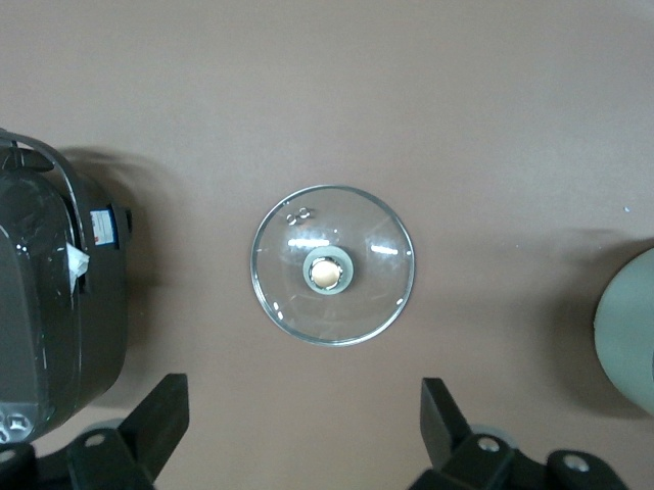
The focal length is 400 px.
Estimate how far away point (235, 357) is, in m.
0.622
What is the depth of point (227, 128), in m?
0.579
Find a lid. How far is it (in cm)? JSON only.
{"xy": [332, 264], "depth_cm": 53.1}
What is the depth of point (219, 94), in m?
0.574
